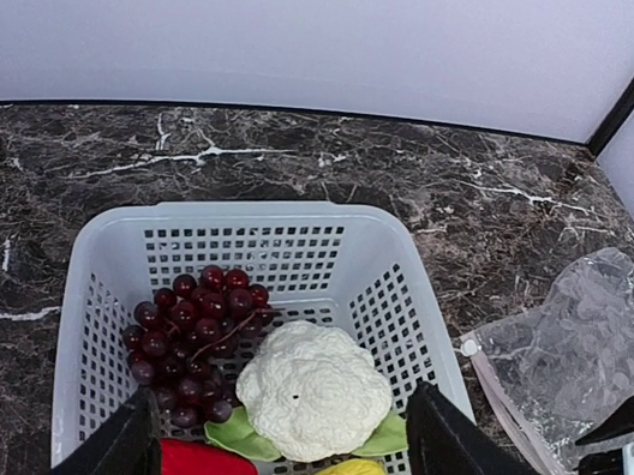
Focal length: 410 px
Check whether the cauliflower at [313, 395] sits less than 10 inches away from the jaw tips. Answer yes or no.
Yes.
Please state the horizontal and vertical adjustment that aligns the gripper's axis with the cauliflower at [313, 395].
Right: 0.9 inches / down: 5.6 inches.
